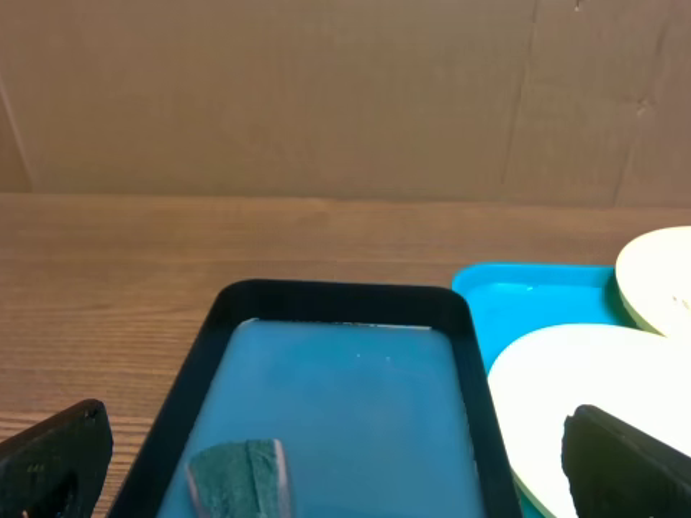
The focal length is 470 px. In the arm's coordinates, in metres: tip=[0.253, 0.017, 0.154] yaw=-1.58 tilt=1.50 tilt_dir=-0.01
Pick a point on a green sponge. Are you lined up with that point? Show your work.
Green sponge: at (236, 472)
Where the gripper would land if it went straight down: below the picture
Gap right in the picture ≈ -0.050 m
Gap up in the picture ≈ 0.085 m
Picture right, in the arm's axes = (cos(yaw), sin(yaw)) = (cos(-1.58), sin(-1.58)) = (-0.009, -1.000)
Picture up, in the arm's axes = (-sin(yaw), cos(yaw)) = (1.000, -0.009)
Move = gap right × picture right + gap up × picture up = -0.050 × (-0.009, -1.000) + 0.085 × (1.000, -0.009) = (0.085, 0.049) m
Goal = tip + move = (0.253, 0.017) + (0.085, 0.049) = (0.338, 0.066) m
Distance to move = √(0.085² + 0.049²) = 0.098 m
Lined up (within 0.02 m)? 0.098 ≥ 0.02, so no
